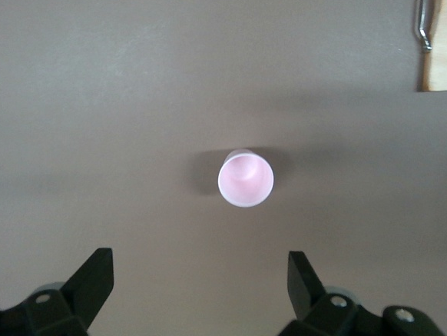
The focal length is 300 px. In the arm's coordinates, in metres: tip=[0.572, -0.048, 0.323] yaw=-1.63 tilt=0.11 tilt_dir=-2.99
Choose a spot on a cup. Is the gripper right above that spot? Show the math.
Cup: pixel (246, 178)
Going straight down, the gripper lands at: (208, 153)
Offset right in the picture ≈ 0.060 m
Offset up in the picture ≈ -0.041 m
Picture right, in the arm's axes = (cos(yaw), sin(yaw)) = (cos(-1.63), sin(-1.63)) = (-0.059, -0.998)
Picture up, in the arm's axes = (-sin(yaw), cos(yaw)) = (0.998, -0.059)
Move = offset right · picture right + offset up · picture up = 0.060 · (-0.059, -0.998) + (-0.041) · (0.998, -0.059) = (-0.044, -0.057) m
Target = tip + move = (0.572, -0.048) + (-0.044, -0.057) = (0.528, -0.105) m
Length of the move = √((-0.044)² + (-0.057)²) = 0.072 m
Lined up (within 0.02 m)? 0.072 ≥ 0.02, so no
